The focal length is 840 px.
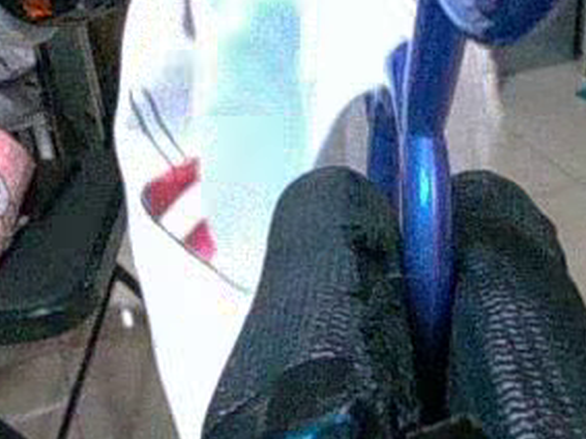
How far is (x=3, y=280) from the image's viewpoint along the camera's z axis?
1006 millimetres

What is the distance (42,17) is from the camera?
0.380 meters

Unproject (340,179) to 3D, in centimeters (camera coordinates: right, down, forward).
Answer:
(0.5, -0.4, 8.3)

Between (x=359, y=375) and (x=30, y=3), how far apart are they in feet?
1.149

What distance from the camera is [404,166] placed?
0.079 m

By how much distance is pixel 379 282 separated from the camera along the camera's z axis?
7.0 centimetres

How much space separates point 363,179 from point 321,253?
15 millimetres

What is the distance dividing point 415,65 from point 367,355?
1.13 inches

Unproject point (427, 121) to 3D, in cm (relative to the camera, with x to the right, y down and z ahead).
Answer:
(1.3, -0.9, 7.8)

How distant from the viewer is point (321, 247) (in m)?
0.073

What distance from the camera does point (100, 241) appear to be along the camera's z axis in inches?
41.31

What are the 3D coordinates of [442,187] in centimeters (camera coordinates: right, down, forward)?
(1.4, -0.3, 7.7)

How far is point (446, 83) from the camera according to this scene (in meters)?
0.076

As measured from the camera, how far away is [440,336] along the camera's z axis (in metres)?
0.072

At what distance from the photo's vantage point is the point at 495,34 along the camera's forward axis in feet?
0.205
